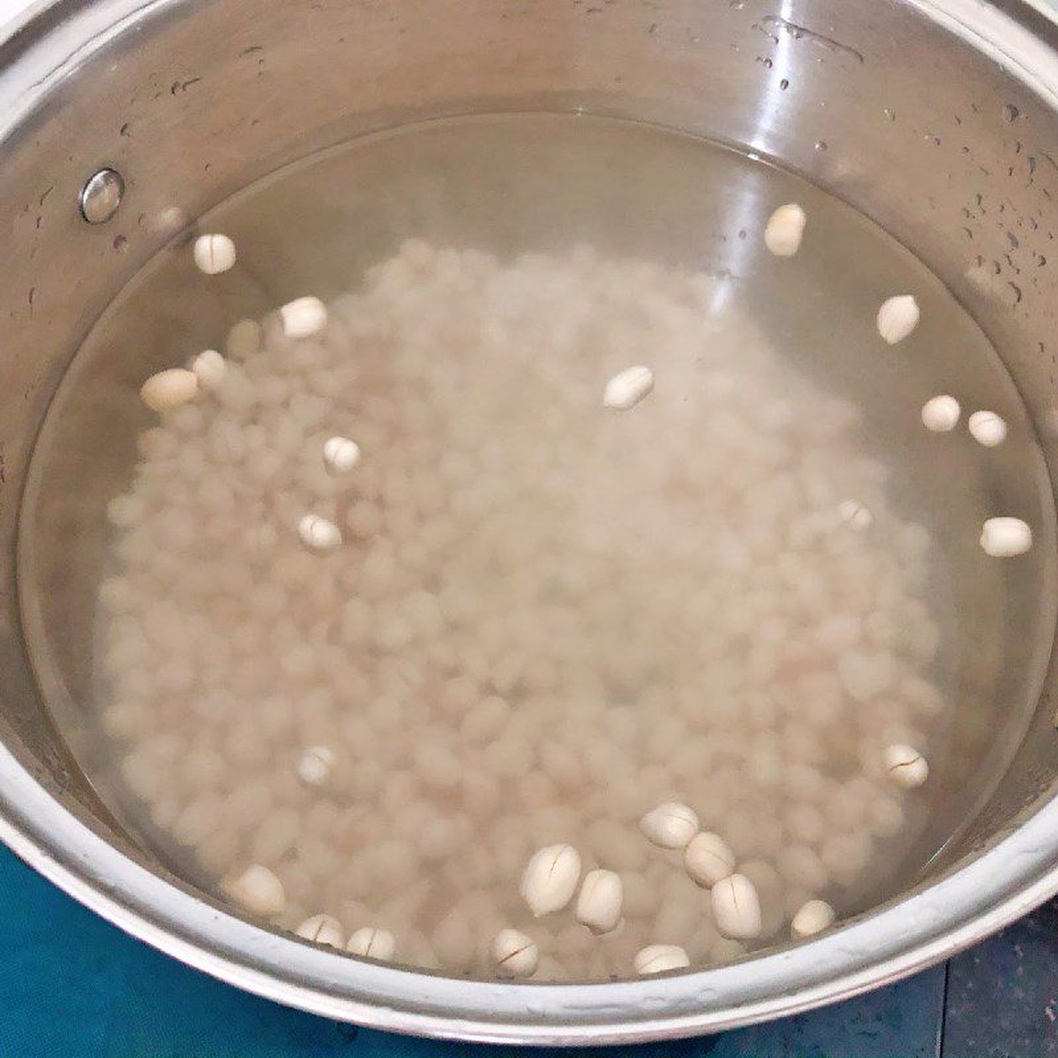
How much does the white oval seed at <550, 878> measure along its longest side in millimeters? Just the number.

16

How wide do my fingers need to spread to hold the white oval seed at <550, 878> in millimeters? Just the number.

11

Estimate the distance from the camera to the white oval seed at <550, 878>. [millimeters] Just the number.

350

